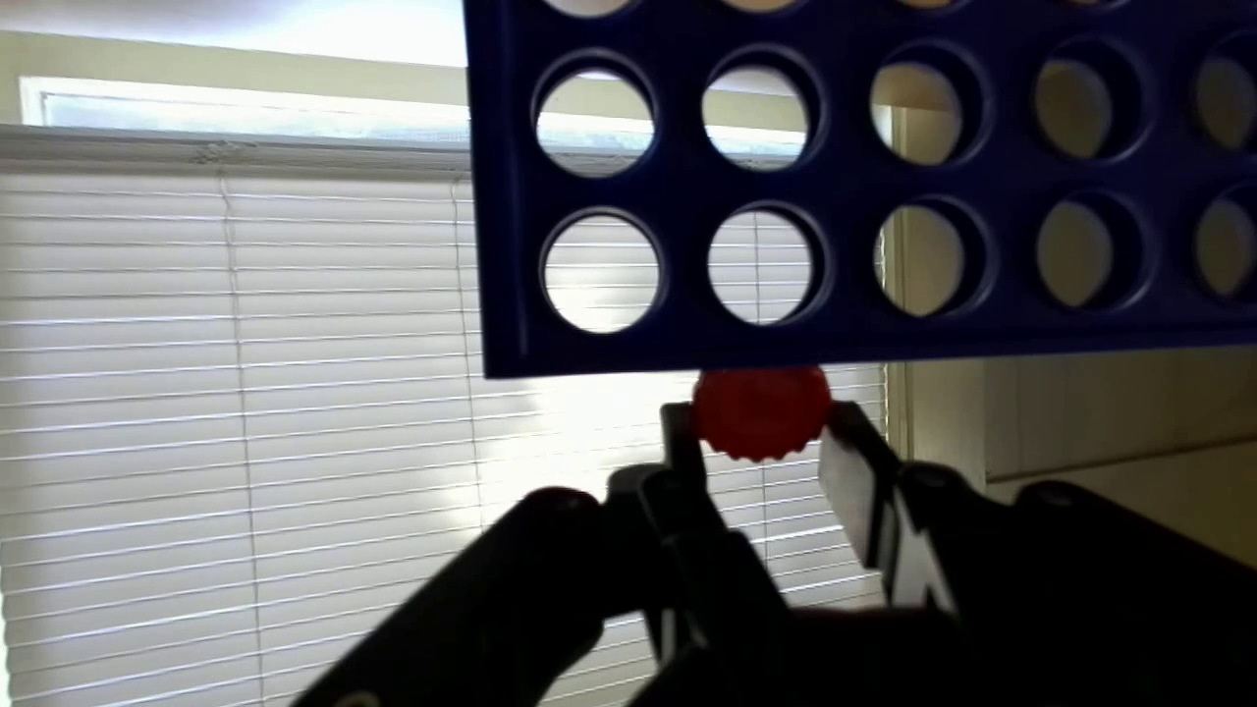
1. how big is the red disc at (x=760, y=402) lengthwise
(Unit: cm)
2.9
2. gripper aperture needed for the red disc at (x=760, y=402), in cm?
2.0
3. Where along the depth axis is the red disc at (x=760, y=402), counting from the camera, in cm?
15.3
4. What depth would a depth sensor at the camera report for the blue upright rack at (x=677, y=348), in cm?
14.7
